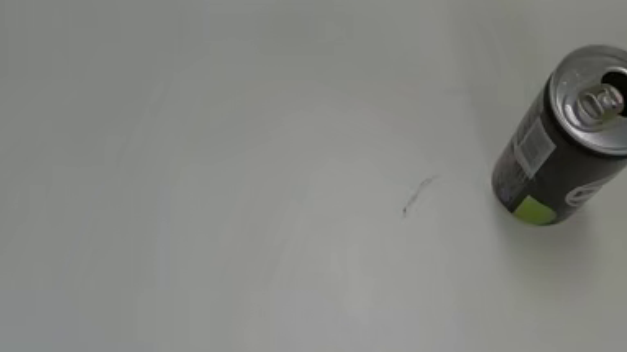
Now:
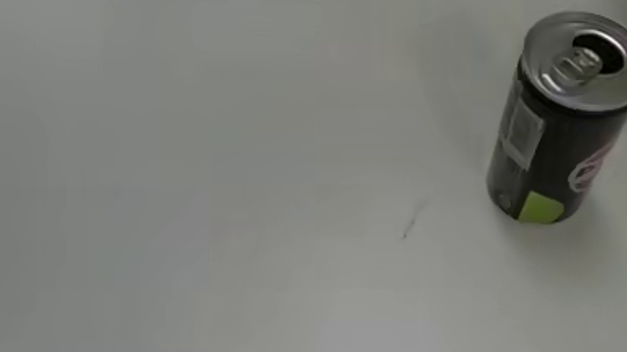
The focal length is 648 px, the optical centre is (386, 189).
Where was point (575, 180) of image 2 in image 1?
[571, 198]
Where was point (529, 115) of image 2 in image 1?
[543, 136]
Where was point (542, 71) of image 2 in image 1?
[566, 101]
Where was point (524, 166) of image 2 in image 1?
[529, 174]
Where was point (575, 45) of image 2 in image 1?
[603, 81]
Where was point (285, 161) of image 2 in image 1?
[312, 108]
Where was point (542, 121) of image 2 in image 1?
[554, 145]
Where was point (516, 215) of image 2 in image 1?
[512, 209]
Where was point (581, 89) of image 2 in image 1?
[598, 127]
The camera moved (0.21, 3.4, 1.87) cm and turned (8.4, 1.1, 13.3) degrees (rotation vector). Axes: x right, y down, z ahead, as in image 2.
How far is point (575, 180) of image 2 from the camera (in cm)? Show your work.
Match in image 1: (571, 198)
Lens distortion: small
Without the rotation = (571, 198) rotated by (-8.4, -1.1, -13.3) degrees = (567, 251)
Parallax in y = 251 - 180 = 71 px
Pixels from centre = 251 - 189 = 62 px
Depth = (focal length * move down - pixels from centre * move ahead) / parallax = (648 * 3.4 - 62 * 1.87) / 71 = (2203.2 - 115.94) / 71 = 2087.26 / 71 = 29.4 cm
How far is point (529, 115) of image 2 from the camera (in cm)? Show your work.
Match in image 1: (543, 136)
Lens distortion: small
Without the rotation = (543, 136) rotated by (-8.4, -1.1, -13.3) degrees = (524, 197)
Parallax in y = 197 - 115 = 82 px
Pixels from centre = 197 - 189 = 8 px
Depth = (focal length * move down - pixels from centre * move ahead) / parallax = (648 * 3.4 - 8 * 1.87) / 82 = (2203.2 - 14.96) / 82 = 2188.24 / 82 = 26.7 cm
